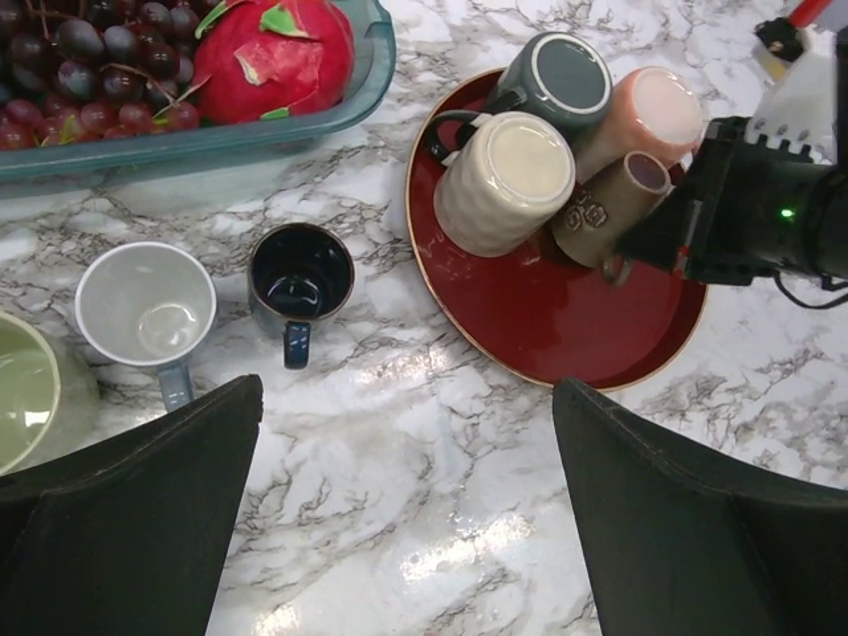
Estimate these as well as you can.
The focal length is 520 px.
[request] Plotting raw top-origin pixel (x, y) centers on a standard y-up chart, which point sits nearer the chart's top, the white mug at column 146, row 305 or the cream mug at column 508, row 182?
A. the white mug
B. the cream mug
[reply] A
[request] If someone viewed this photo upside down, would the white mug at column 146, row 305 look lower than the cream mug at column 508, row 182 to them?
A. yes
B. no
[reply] B
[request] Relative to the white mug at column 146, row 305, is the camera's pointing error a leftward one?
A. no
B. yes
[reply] A
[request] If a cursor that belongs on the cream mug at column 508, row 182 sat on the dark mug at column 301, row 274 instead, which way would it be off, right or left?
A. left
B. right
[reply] A
